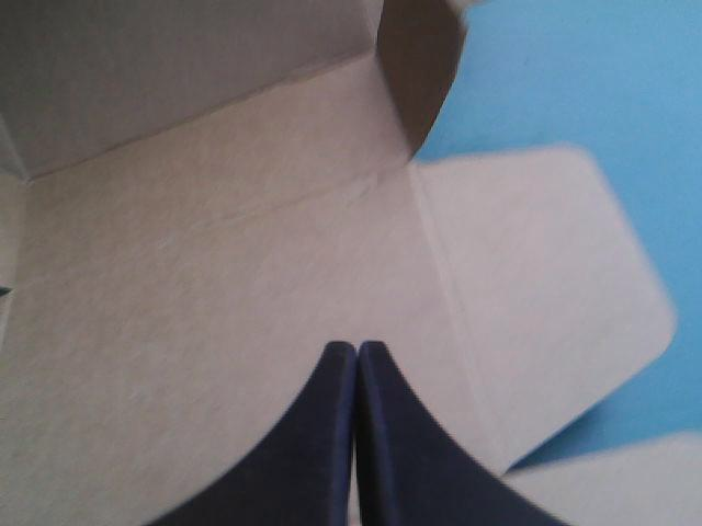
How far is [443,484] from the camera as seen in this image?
68 mm

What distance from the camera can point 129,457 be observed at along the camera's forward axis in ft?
0.947

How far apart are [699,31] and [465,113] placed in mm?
243

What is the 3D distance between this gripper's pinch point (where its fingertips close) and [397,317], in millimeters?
202

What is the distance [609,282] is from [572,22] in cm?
28.9

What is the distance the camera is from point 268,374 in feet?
1.016

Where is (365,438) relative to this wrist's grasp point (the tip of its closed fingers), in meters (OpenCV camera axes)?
(0.001, 0.001, -0.032)

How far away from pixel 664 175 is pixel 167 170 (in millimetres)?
366

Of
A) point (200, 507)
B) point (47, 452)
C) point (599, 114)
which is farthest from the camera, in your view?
point (599, 114)

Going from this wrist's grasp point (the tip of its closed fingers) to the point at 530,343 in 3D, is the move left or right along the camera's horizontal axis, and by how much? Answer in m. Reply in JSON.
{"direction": "right", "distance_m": 0.102}

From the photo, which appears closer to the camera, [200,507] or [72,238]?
[200,507]

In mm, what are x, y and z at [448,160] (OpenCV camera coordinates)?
(75, -59, 412)

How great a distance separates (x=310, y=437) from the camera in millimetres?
80

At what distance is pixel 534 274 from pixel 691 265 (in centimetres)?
9.9

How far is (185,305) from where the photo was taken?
13.46 inches

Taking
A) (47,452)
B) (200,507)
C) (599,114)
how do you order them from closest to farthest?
(200,507)
(47,452)
(599,114)

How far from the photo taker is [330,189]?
394mm

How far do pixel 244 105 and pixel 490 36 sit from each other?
0.773ft

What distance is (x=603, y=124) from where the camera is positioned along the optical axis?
1.399 feet

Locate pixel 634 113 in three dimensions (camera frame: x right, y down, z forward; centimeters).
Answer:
(22.5, -9.8, 43.2)

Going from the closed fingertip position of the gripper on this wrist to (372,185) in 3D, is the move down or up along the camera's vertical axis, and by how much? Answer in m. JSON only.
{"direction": "up", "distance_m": 0.070}

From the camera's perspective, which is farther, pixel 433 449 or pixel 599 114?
pixel 599 114

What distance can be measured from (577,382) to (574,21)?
362 mm

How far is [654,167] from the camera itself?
39.7 cm

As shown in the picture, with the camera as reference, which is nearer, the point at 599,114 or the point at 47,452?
the point at 47,452

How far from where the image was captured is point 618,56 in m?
0.476

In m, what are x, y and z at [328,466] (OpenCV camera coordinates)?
(-0.003, 0.030, 0.072)
